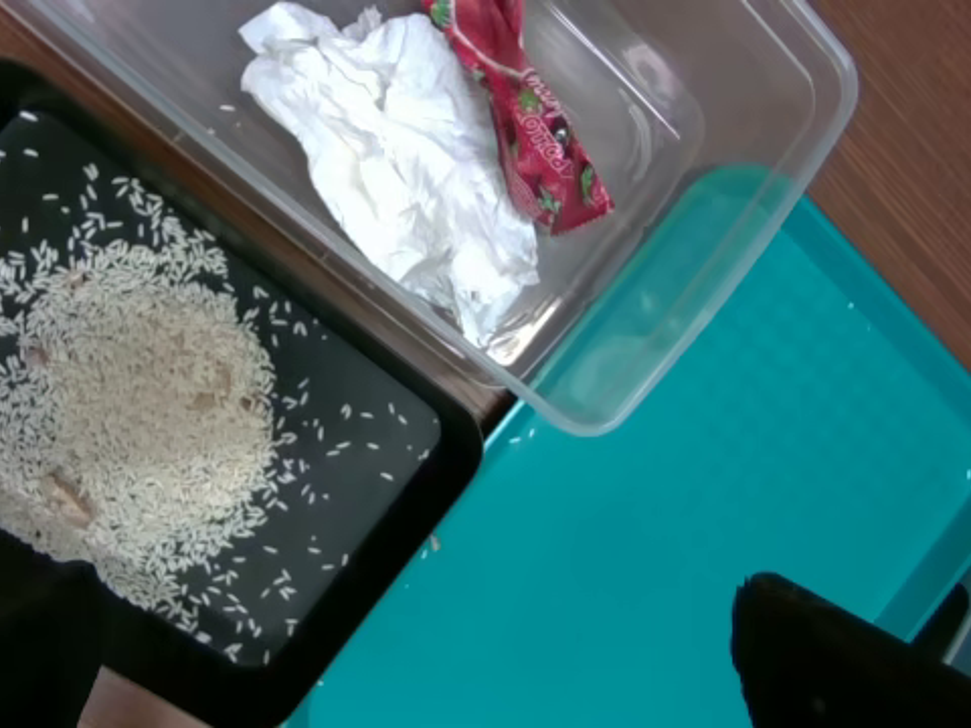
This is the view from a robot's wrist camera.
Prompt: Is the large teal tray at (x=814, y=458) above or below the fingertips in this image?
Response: above

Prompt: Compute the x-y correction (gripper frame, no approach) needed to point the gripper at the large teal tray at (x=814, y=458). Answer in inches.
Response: 9.2 in right; 5.9 in down

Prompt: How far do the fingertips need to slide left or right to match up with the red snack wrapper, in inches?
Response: 2.2 in right

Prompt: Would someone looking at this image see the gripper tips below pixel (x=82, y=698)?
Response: no

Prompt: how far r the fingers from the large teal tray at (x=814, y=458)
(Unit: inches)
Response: 14.9 in

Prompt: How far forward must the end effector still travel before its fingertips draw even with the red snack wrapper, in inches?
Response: 8.8 in

